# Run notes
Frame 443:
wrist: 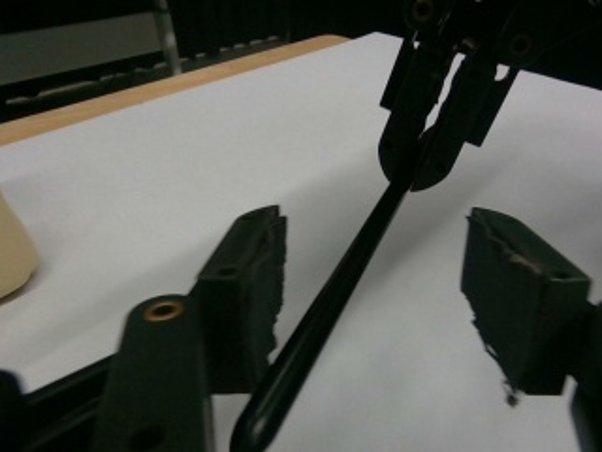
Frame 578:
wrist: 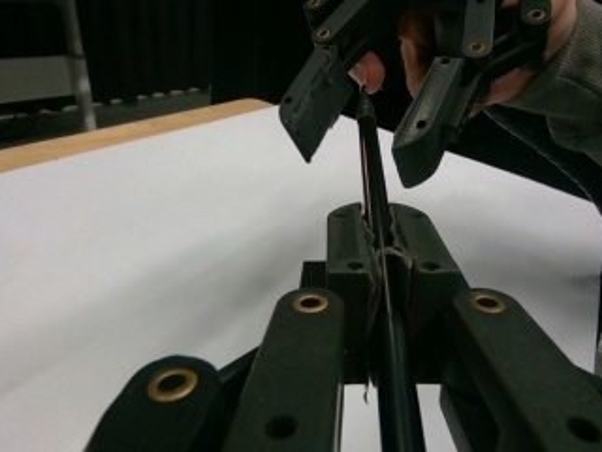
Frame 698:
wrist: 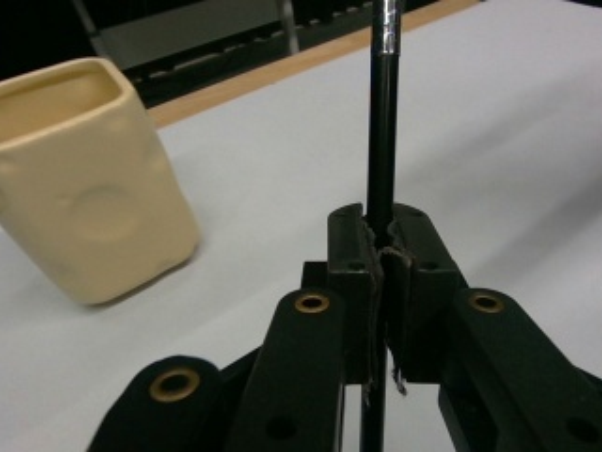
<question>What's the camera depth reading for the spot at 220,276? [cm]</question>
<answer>25.8</answer>
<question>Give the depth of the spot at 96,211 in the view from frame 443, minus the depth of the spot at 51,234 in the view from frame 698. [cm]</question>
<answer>8.6</answer>
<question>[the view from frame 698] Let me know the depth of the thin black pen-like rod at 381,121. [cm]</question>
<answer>9.5</answer>
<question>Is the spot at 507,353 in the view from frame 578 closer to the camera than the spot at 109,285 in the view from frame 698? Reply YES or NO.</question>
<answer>YES</answer>
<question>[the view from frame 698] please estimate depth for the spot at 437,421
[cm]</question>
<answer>17.6</answer>
